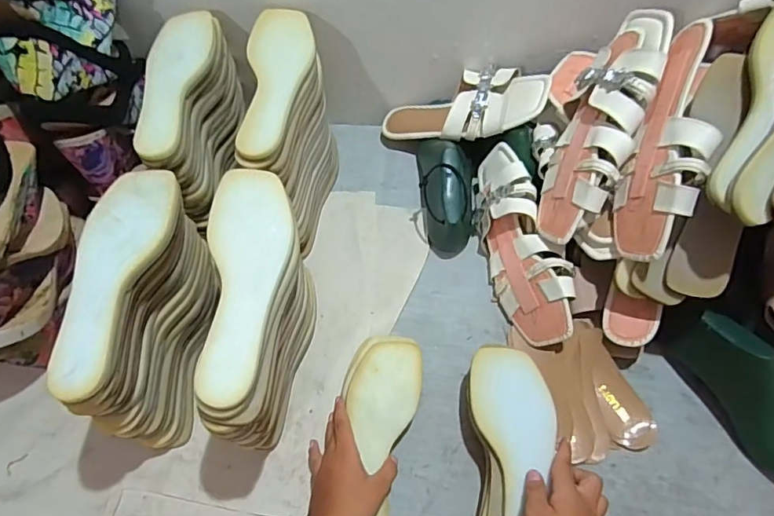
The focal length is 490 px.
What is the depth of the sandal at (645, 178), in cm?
51.5
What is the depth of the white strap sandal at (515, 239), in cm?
65.0
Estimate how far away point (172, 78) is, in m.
0.60
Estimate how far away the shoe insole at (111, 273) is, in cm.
46.9
